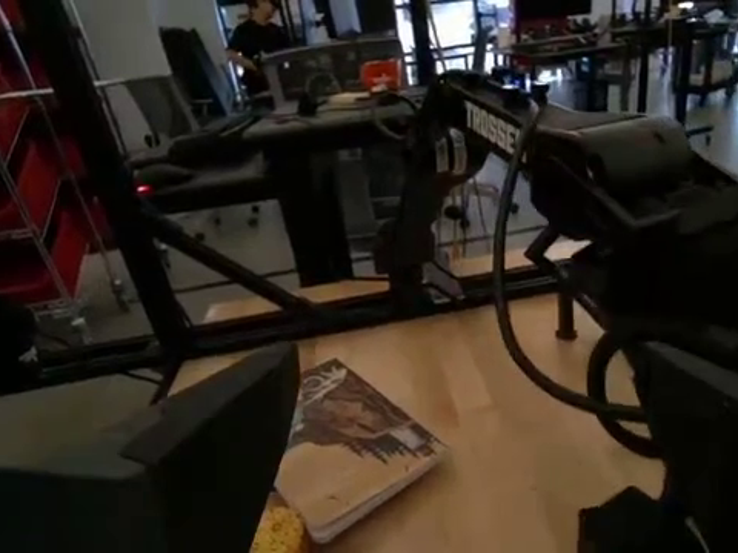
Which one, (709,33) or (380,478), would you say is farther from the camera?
(709,33)

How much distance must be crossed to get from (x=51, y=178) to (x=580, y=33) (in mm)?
4078

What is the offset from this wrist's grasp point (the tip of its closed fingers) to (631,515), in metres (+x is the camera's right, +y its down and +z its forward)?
(0.116, 0.107, 0.138)

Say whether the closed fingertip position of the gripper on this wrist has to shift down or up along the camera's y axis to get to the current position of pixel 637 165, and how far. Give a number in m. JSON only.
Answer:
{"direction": "up", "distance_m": 0.075}

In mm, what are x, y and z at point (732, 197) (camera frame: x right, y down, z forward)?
(143, -31, 180)

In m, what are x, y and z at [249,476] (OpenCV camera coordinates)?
(-0.020, 0.033, 0.085)

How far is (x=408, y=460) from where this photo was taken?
0.497m

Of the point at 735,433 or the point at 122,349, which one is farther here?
the point at 122,349

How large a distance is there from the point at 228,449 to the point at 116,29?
4.402m

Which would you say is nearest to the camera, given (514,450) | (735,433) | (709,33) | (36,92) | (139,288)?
(735,433)

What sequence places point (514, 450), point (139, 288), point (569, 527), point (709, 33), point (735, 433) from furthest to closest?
point (709, 33) → point (139, 288) → point (514, 450) → point (569, 527) → point (735, 433)

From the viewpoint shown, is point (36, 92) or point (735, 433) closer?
point (735, 433)

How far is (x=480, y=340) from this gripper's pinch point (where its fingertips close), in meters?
0.627

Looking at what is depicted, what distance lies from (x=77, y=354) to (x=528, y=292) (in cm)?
73.5

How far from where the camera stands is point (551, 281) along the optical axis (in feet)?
2.673

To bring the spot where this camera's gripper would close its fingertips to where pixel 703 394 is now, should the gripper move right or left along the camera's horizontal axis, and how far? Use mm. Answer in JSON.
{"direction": "right", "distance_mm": 34}

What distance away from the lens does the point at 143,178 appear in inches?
44.09

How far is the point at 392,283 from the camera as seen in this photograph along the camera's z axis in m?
0.788

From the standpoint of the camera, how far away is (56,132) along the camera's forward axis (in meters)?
2.738

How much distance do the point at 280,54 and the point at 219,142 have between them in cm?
66.7

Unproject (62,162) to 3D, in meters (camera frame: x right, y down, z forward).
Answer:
(-1.581, -0.595, 2.740)

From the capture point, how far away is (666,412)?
0.286ft

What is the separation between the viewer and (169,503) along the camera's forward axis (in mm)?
64

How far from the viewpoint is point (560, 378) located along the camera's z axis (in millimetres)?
613

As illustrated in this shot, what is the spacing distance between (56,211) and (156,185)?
6.629 feet

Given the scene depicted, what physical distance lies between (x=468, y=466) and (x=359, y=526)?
0.125 m

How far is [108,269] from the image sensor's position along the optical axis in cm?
286.7
